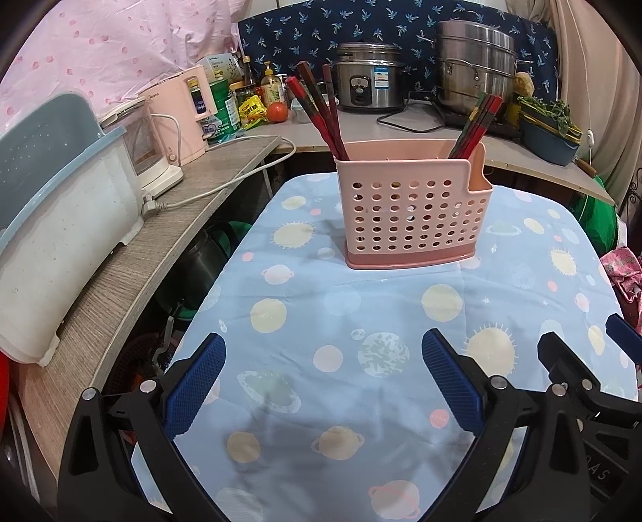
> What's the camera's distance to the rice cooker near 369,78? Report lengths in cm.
about 61.6 cm
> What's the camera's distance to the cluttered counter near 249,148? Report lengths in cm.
about 51.6 cm
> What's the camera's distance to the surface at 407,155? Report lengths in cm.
about 26.5 cm
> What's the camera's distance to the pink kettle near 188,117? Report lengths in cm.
about 47.7 cm
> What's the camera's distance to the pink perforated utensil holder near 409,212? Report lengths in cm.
about 25.0 cm
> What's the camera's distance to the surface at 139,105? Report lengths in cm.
about 33.5 cm
